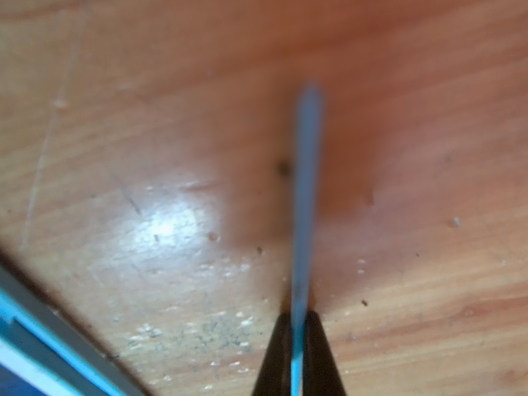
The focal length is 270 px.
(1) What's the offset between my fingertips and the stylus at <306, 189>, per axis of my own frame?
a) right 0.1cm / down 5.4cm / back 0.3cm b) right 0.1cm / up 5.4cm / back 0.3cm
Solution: b
